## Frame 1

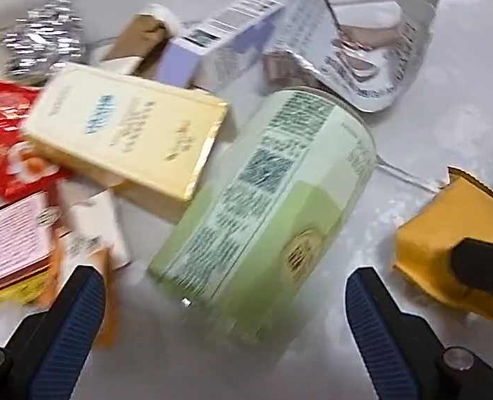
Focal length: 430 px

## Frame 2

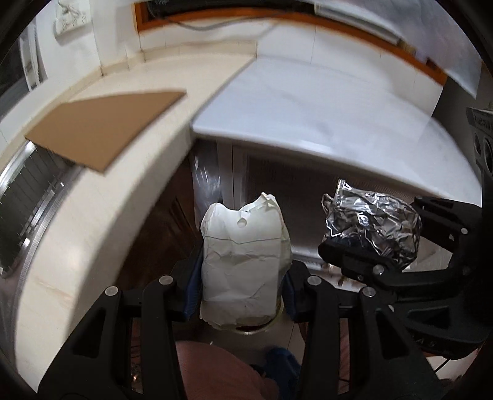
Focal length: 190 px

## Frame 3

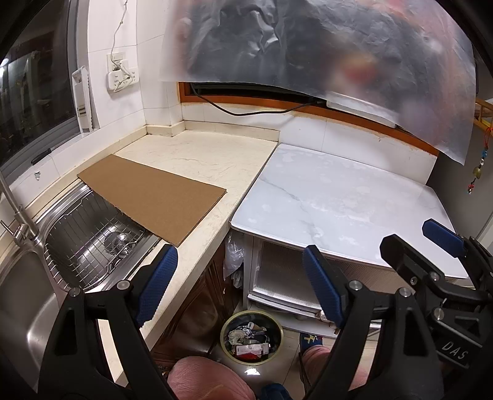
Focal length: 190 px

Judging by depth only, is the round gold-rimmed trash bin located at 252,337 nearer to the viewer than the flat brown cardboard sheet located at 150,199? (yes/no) no
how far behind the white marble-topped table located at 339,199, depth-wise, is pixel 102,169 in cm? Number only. 11.1
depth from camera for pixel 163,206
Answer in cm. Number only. 41.0
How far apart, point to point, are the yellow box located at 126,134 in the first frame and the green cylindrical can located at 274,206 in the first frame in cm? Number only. 9.1
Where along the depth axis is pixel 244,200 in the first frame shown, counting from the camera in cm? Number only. 18.2
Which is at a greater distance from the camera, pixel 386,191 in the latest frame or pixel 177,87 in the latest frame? pixel 177,87 in the latest frame
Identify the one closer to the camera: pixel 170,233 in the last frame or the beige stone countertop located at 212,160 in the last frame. pixel 170,233 in the last frame
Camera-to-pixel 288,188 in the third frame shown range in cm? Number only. 48.0
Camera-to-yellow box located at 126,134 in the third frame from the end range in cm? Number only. 21.9
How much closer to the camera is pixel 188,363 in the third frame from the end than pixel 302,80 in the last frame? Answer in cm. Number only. 28.7
